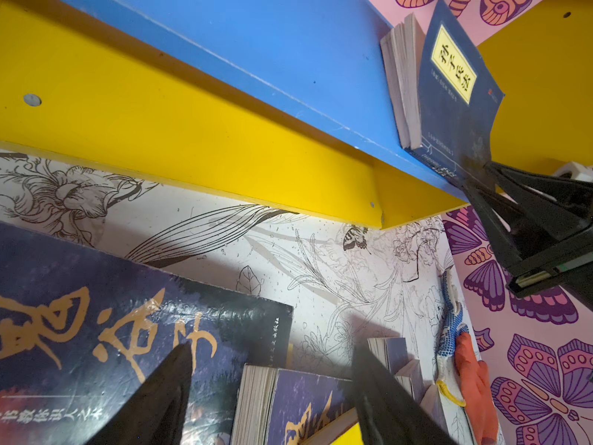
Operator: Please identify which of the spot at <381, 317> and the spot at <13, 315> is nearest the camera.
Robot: the spot at <13, 315>
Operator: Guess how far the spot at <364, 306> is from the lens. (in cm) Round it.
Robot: 37 cm
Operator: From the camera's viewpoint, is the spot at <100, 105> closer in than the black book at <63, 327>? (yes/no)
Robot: no
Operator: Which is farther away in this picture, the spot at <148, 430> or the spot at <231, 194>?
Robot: the spot at <231, 194>
